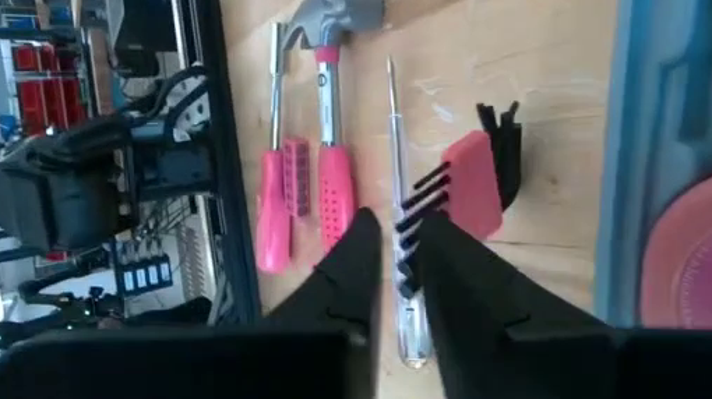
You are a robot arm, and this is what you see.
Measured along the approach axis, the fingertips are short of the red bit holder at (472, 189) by 1.3 centimetres.
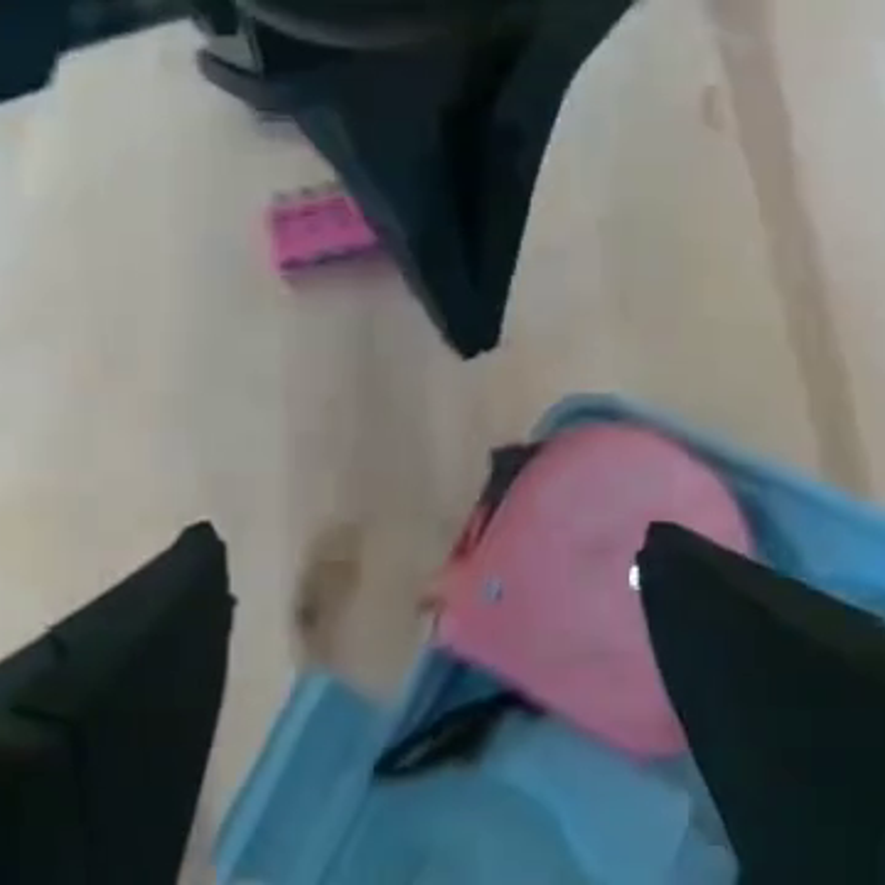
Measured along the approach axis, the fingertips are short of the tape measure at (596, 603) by 3.3 centimetres.
